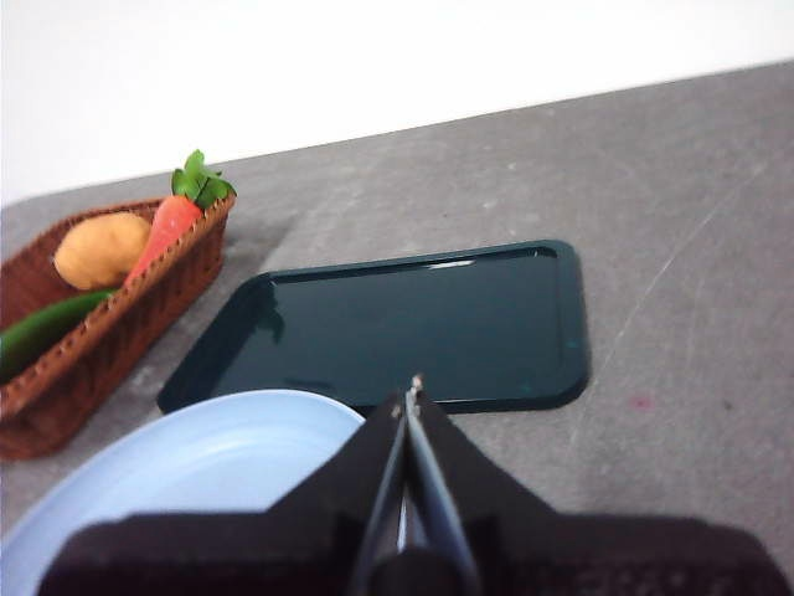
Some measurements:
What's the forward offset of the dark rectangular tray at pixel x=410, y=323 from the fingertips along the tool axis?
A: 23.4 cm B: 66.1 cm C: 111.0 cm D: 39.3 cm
A
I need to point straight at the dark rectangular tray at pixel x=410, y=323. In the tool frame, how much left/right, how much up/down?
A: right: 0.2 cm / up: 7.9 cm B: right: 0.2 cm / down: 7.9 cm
B
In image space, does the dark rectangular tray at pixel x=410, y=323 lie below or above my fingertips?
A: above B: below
A
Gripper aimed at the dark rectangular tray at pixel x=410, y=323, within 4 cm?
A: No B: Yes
A
